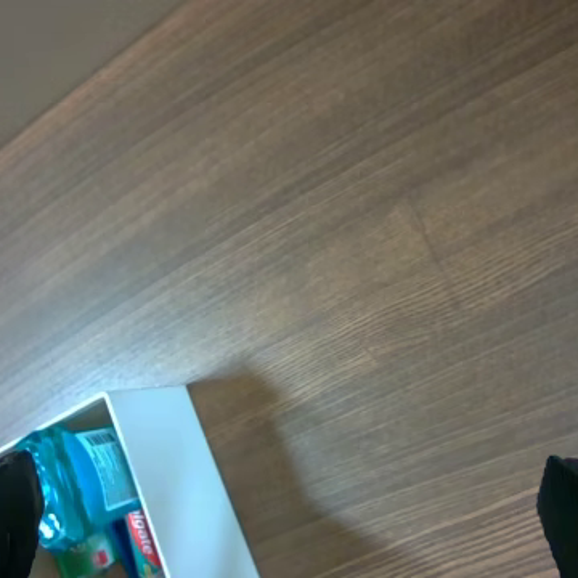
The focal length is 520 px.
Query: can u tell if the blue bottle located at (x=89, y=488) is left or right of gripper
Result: Left.
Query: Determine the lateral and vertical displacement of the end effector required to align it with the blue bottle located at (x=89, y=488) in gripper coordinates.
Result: 14.2 cm to the left, 19.1 cm down.
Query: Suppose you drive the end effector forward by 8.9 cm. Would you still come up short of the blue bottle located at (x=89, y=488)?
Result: Yep.
